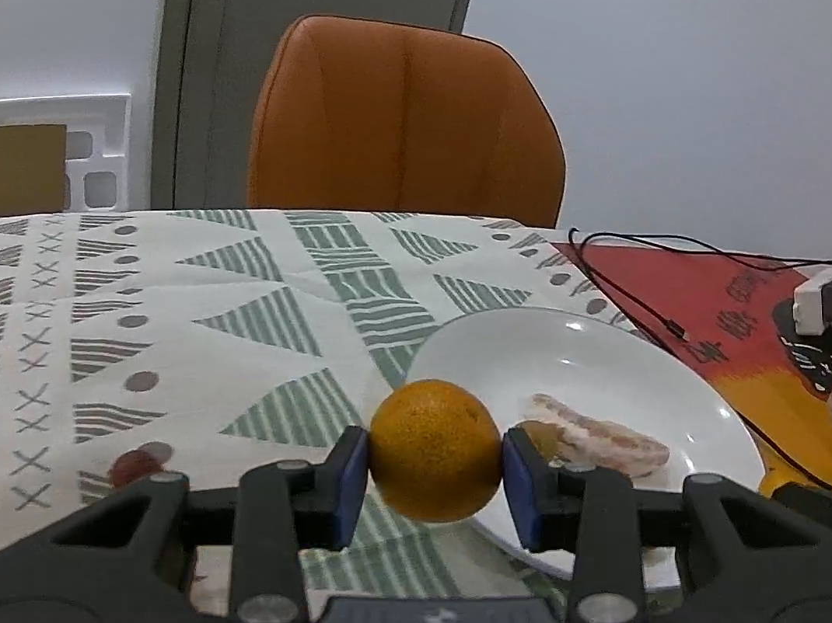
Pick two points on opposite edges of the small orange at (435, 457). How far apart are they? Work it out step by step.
True size ≈ 3.6 cm
Endpoints: (435, 380), (435, 521)
Size in pixels = 521 - 380 = 141 px
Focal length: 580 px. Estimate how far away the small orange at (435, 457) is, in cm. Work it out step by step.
Distance = focal length * true size / size in pixels = 580 * 3.6 / 141 = 14.8 cm
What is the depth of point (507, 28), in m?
1.453
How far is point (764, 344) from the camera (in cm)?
51.2
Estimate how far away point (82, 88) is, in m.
1.291
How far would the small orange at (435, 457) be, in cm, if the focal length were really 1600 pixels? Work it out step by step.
Distance = focal length * true size / size in pixels = 1600 * 3.6 / 141 = 40.9 cm
